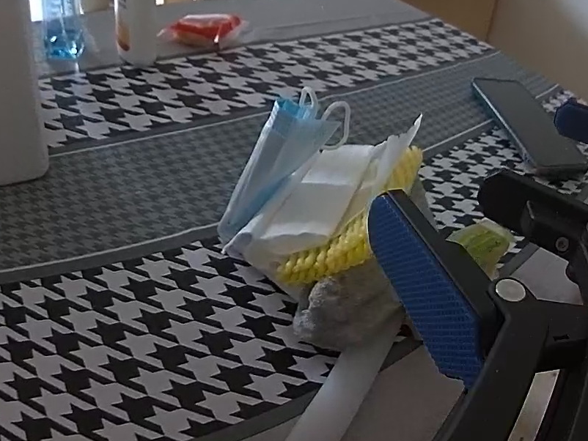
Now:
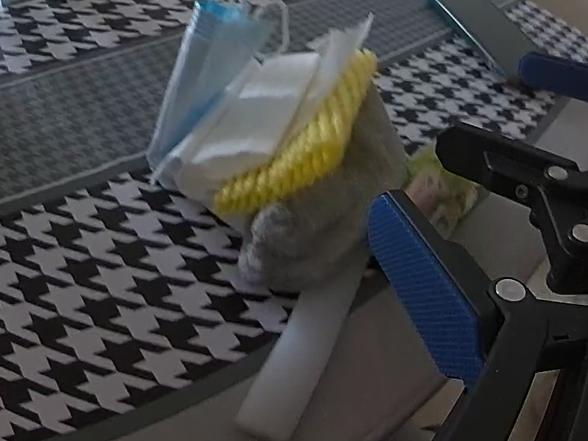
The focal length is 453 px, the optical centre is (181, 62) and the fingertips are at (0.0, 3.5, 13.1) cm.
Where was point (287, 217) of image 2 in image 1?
[338, 289]
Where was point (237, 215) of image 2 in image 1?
[296, 285]
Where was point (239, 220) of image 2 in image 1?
[297, 290]
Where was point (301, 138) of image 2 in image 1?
[356, 225]
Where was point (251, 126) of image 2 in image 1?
[312, 210]
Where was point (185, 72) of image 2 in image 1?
[259, 162]
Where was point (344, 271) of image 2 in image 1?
[380, 336]
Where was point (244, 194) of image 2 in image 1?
[304, 268]
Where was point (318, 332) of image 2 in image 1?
[354, 385]
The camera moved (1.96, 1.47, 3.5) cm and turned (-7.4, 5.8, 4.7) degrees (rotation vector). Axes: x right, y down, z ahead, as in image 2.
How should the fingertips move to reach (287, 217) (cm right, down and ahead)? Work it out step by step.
Match in image 1: (338, 289)
Lens distortion: too large to triangulate
Depth ≈ 15.9 cm
Right of the camera ≈ 4.0 cm
Down from the camera ≈ 5.8 cm
From the fingertips = (right, down, depth) - fingertips = (4.0, 5.8, 15.9) - (0.0, 3.5, 13.1) = (4.0, 2.3, 2.8) cm
Between the fingers? no
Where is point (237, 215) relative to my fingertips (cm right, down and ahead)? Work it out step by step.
Match in image 1: (296, 285)
Lens distortion: too large to triangulate
Depth ≈ 18.0 cm
Right of the camera ≈ 2.4 cm
Down from the camera ≈ 6.3 cm
From the fingertips = (right, down, depth) - fingertips = (2.4, 6.3, 18.0) - (0.0, 3.5, 13.1) = (2.4, 2.8, 4.9) cm
Between the fingers? no
